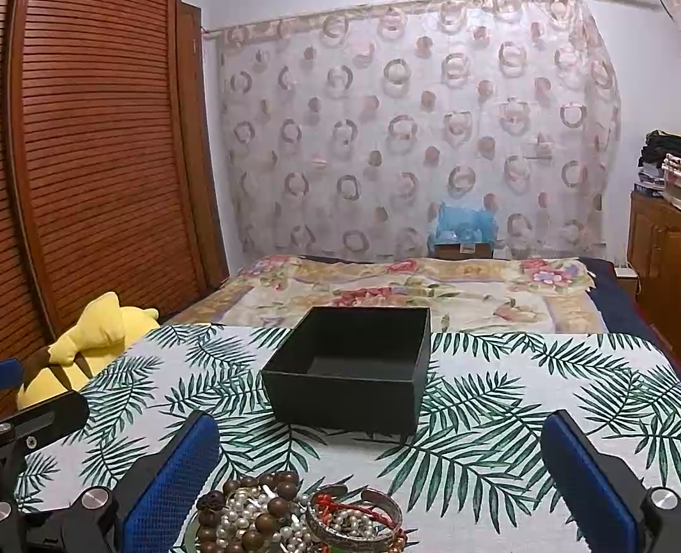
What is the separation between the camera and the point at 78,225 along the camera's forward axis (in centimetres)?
94.5

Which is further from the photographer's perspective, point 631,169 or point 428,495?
point 631,169

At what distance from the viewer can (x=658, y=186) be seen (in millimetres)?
1475

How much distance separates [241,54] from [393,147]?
3.777 feet

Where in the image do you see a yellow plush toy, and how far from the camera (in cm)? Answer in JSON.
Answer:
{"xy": [89, 345], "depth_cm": 69.3}

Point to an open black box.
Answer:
(351, 370)

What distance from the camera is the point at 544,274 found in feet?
4.28

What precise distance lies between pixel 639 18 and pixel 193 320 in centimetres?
264.7

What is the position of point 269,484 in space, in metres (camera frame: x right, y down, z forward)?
(-0.054, 0.147, 0.250)

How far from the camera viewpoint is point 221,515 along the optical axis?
229 mm

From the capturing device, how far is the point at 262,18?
2048 mm

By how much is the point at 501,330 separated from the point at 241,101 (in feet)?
6.72

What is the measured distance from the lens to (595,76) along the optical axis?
1.59m

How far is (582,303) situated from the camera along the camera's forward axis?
3.498ft

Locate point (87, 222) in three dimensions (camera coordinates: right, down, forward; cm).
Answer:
(-74.9, -17.1, 97.9)

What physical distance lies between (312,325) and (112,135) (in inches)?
42.06

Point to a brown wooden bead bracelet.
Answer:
[249, 517]

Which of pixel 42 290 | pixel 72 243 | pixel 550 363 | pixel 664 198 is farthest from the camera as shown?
pixel 664 198

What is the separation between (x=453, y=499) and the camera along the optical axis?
231 millimetres

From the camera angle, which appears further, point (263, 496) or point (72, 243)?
point (72, 243)

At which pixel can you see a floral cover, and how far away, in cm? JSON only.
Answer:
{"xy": [415, 290], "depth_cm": 132.3}
